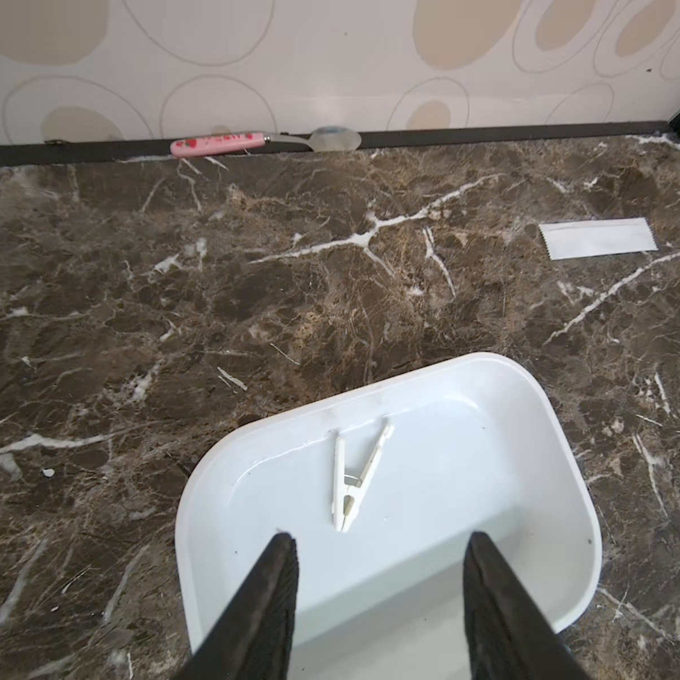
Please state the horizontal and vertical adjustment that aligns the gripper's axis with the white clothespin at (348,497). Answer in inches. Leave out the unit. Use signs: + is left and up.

[0.8, -5.0]

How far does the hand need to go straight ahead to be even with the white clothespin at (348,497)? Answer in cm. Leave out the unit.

13.1

